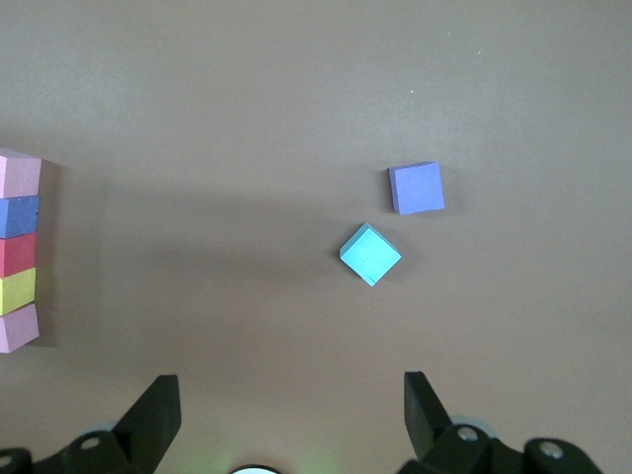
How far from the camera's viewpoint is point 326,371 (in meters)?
0.621

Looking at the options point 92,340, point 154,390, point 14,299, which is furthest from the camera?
point 92,340

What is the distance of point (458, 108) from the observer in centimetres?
53.3

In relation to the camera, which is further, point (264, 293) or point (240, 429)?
point (240, 429)

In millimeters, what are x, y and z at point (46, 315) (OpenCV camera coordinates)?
(-455, 129, 634)

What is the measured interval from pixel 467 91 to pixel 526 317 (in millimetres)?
351

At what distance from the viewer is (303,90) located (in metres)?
0.541

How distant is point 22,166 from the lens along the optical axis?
1.811 ft

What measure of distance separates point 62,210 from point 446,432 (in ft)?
2.181

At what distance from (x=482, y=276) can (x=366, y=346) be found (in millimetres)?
208

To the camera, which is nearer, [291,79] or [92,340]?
[291,79]

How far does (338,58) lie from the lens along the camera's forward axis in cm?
53.0

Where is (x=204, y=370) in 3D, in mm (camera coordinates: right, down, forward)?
(-189, 220, 633)

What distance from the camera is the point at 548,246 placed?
56.2cm

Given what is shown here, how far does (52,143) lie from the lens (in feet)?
1.893

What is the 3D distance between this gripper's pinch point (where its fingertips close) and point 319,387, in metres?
0.499

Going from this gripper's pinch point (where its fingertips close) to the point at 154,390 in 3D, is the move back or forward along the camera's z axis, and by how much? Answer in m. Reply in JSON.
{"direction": "back", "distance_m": 0.032}

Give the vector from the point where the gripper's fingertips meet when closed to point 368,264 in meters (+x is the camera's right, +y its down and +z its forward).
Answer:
(0.080, -0.024, 0.364)

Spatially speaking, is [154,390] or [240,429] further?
[240,429]

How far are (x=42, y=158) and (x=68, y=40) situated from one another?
178 millimetres

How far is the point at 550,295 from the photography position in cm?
57.7

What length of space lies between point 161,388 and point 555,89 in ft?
1.972

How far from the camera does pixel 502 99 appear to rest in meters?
0.528

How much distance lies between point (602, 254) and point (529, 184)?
155 mm

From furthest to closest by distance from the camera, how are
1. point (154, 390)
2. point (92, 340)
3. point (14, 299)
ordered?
point (92, 340) > point (14, 299) > point (154, 390)

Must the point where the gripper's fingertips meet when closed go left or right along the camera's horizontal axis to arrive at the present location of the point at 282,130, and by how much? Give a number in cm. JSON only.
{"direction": "left", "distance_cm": 4.1}

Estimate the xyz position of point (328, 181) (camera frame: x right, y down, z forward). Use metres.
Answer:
(0.015, -0.085, 0.564)
